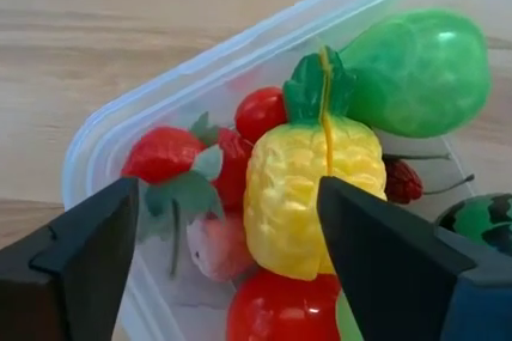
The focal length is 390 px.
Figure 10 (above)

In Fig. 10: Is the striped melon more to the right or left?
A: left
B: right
B: right
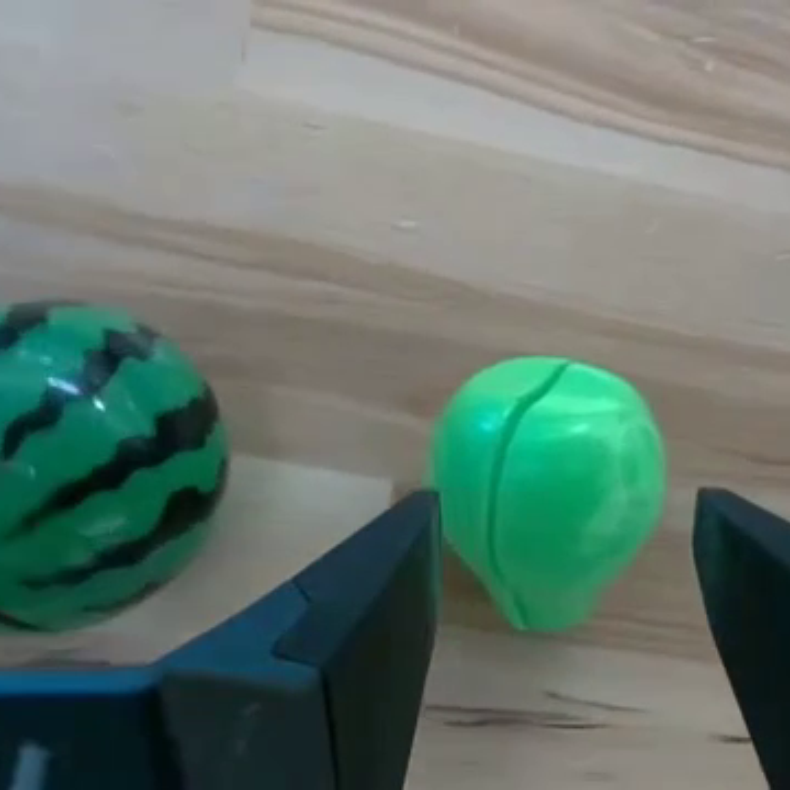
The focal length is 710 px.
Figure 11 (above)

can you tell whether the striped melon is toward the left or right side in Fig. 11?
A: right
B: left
B: left
